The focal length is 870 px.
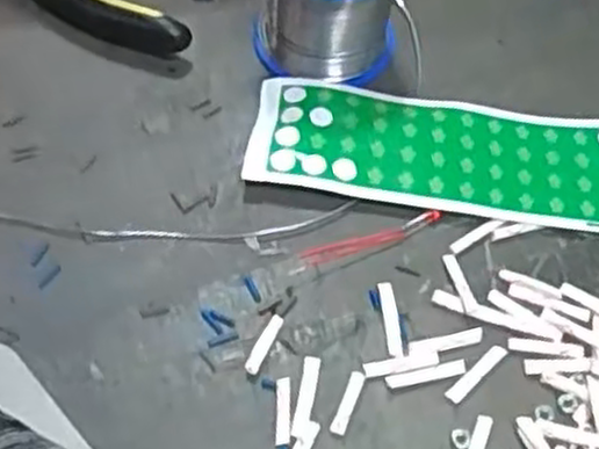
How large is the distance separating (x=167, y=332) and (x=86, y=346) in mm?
30

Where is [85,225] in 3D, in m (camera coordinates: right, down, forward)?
(-0.085, 0.000, 0.354)

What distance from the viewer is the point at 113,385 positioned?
322 mm

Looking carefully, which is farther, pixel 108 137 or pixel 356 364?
pixel 108 137

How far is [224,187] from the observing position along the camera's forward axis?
0.366 metres

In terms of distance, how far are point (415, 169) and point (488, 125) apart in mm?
46

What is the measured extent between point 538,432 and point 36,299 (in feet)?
0.630

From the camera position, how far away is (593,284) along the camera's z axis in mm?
350

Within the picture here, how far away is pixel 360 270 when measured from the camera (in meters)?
0.351

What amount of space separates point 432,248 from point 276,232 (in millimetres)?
64

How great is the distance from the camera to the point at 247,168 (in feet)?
1.196

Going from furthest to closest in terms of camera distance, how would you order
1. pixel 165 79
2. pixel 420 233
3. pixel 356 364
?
1. pixel 165 79
2. pixel 420 233
3. pixel 356 364

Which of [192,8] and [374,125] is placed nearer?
[374,125]

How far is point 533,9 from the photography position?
0.431 meters

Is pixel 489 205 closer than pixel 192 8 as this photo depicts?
Yes

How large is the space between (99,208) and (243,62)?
0.098 metres

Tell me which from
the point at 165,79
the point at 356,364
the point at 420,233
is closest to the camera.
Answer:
the point at 356,364

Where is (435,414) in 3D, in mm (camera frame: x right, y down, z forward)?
(50, 69, 321)

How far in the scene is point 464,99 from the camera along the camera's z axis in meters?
0.400

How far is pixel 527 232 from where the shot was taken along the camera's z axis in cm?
36.3

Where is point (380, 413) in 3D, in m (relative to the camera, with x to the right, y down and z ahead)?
(0.029, 0.068, 0.321)

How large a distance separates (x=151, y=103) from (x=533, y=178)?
17.1 centimetres

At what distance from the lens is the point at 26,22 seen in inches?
16.08
